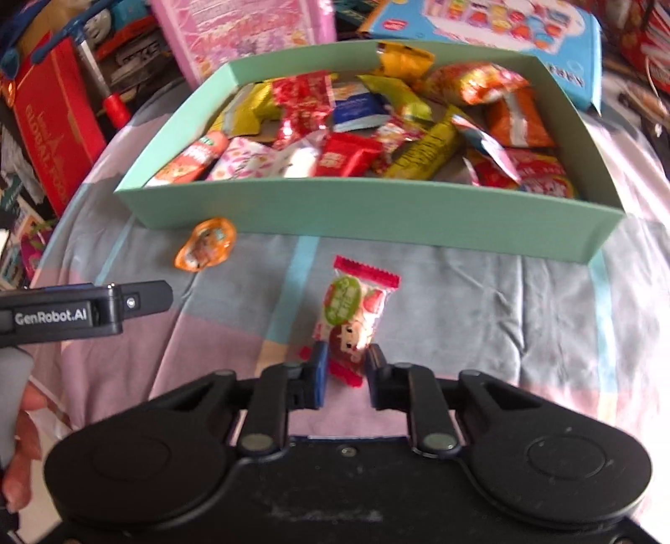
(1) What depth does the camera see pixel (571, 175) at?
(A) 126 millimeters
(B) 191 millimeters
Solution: B
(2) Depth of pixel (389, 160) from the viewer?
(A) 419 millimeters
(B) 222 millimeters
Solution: B
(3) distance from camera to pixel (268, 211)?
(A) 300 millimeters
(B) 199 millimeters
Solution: B
